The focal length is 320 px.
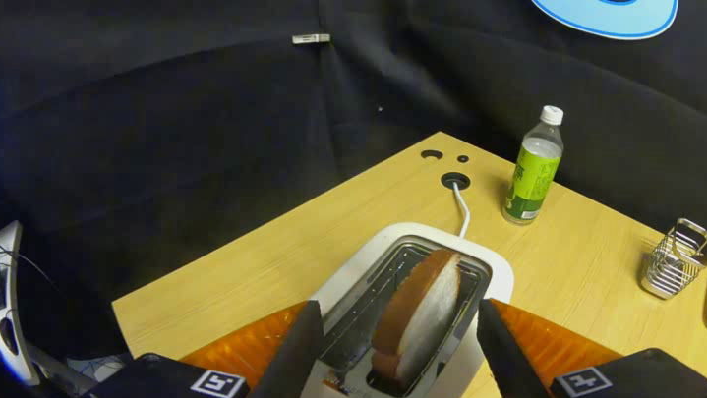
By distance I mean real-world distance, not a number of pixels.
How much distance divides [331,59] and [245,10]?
306 millimetres

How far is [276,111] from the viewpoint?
839 millimetres

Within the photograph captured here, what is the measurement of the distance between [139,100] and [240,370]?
2.453ft

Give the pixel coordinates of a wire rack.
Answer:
(673,261)

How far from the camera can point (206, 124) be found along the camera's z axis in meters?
0.732

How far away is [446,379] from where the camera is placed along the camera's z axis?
0.508ft

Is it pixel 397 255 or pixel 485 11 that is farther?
pixel 485 11

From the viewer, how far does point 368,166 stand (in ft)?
3.253

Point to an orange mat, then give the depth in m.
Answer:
[555,342], 0.089 m

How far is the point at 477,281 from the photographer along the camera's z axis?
21.6cm

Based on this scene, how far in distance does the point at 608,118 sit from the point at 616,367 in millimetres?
599

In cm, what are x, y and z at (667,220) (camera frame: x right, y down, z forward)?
(62.0, 6.8, 41.7)

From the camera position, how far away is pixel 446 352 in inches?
6.68

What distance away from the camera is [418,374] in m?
0.162

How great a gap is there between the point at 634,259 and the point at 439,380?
0.458 meters

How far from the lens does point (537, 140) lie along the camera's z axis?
1.297 ft

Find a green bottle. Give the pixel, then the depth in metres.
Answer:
[533, 170], 0.415 metres

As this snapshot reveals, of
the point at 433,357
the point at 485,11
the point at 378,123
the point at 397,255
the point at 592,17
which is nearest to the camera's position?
the point at 433,357

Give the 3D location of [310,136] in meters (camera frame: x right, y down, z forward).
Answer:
(-0.134, -0.214, 0.951)

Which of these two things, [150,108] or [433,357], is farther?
[150,108]
